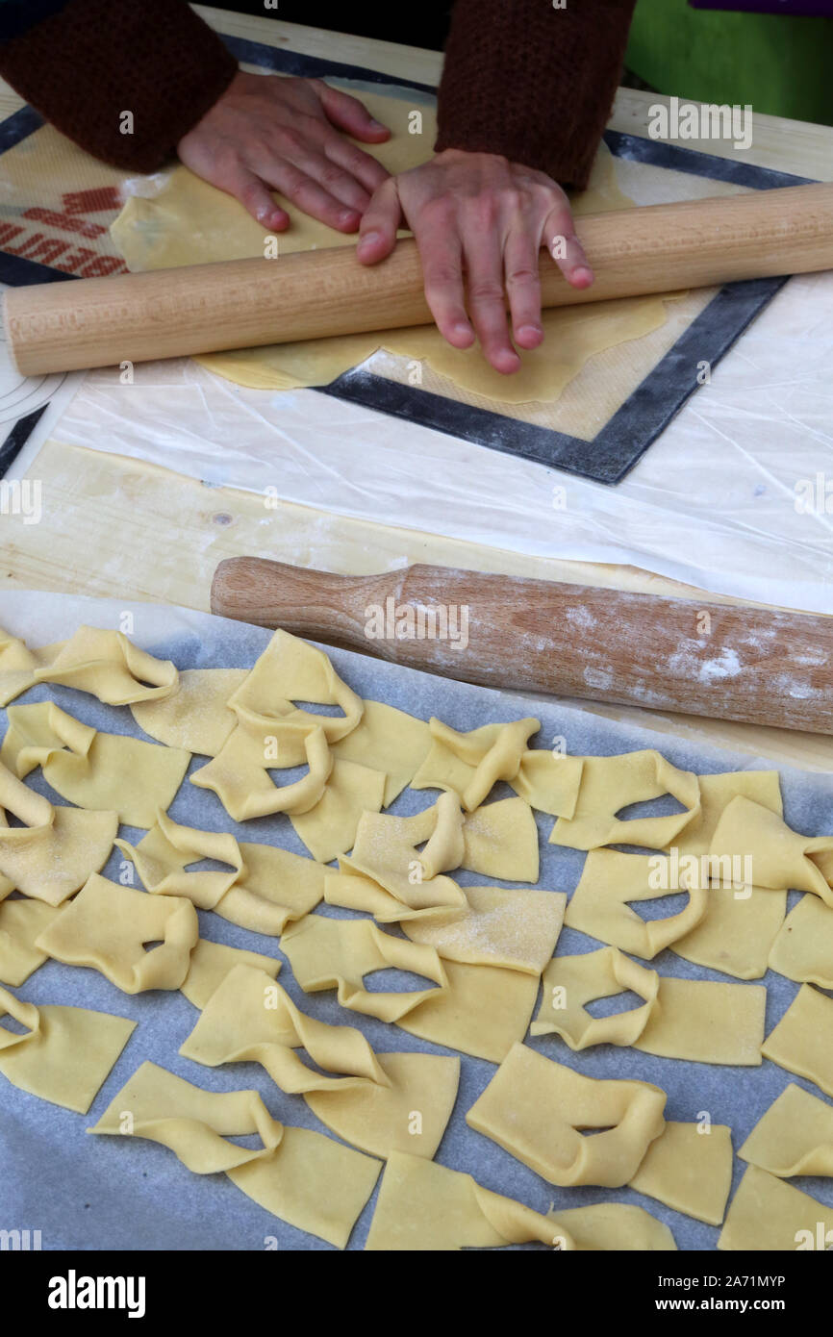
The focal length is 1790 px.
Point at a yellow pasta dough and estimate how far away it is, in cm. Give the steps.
Location: (324, 360)
Endpoints: (112, 227), (657, 328)
Size in pixels = √((657 − 112)² + (328 − 227)²) = 554 px
Real size ≈ 36.0 cm
Depth = focal length × real size ÷ size in pixels = 1790 × 36.0 ÷ 554 = 116.3 cm
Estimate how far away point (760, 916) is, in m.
0.881
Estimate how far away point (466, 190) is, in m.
1.137
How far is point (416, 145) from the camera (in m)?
1.293
